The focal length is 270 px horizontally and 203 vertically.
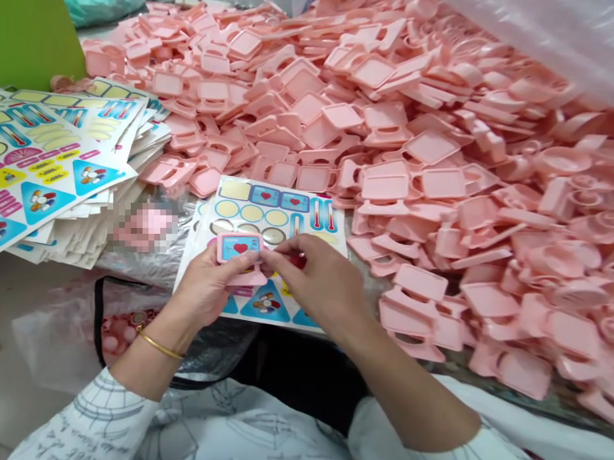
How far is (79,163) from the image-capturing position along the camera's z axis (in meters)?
0.237

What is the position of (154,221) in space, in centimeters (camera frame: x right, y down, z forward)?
(-21.1, -1.3, 34.1)

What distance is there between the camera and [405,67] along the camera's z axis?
17.11 inches

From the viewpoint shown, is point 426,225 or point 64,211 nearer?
point 64,211

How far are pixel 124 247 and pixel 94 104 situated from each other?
0.308 m

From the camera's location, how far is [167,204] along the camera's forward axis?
350 millimetres

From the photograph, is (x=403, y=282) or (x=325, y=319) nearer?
(x=325, y=319)

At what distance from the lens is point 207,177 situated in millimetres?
402

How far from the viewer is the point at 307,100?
436 millimetres

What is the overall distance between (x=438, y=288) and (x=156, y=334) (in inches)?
14.35

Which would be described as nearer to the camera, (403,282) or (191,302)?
(191,302)

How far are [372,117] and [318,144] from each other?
0.293ft

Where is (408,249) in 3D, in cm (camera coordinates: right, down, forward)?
(13.5, 3.4, 46.8)

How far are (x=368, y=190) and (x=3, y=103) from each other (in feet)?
1.887

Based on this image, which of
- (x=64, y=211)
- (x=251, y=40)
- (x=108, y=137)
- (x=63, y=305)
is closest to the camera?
(x=64, y=211)

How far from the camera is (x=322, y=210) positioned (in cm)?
47.0

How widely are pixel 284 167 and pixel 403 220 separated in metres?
0.204

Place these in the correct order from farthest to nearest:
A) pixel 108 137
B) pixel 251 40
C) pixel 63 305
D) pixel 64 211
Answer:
1. pixel 251 40
2. pixel 63 305
3. pixel 108 137
4. pixel 64 211

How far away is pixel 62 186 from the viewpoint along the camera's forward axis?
0.720 feet

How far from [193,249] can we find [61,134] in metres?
0.271

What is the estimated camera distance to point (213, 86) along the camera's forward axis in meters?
0.414

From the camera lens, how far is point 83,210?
226 millimetres

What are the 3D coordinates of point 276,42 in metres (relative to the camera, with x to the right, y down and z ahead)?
(-0.044, -0.454, 0.463)
